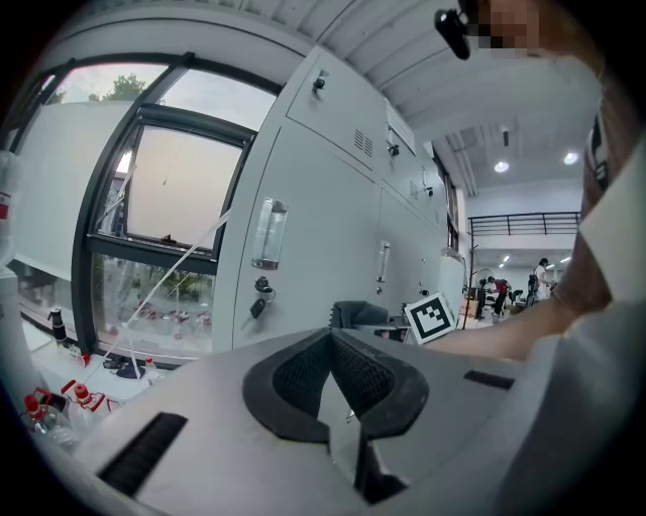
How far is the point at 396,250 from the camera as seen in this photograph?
0.42 m

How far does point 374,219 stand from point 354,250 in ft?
0.36

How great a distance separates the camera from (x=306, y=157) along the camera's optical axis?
25.6 centimetres

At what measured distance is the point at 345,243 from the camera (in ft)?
1.02

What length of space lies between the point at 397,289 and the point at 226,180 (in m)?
1.10

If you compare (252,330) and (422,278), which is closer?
(252,330)

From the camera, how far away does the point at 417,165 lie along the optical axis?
1.795 ft

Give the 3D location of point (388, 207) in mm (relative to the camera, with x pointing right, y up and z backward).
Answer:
(178, 140, -402)

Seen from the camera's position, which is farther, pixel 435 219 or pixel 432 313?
pixel 435 219

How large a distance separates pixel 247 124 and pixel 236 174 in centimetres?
43.7

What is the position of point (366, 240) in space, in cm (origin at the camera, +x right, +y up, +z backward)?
(9.8, 3.8, -35.0)

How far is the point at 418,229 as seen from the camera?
522 mm

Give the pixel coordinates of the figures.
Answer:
(500, 293)

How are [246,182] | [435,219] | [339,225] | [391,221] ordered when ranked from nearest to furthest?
[246,182]
[339,225]
[391,221]
[435,219]

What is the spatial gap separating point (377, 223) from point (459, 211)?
6068 mm

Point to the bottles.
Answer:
[48,409]

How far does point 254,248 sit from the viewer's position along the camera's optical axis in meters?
0.21

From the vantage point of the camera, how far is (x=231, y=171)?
32.33 inches

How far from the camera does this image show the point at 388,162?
41.0cm
